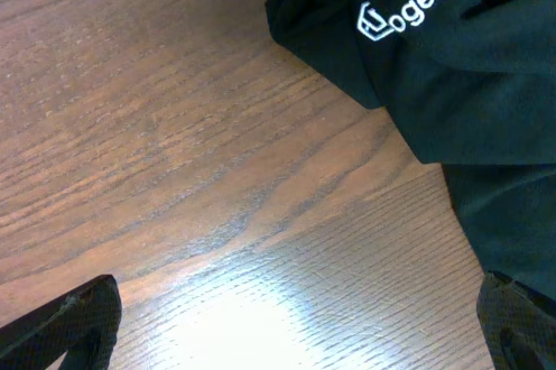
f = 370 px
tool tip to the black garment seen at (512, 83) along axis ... 13.7 cm.
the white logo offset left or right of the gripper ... 4.3 cm right.
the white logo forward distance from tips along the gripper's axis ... 14.3 cm.
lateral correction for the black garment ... Right.
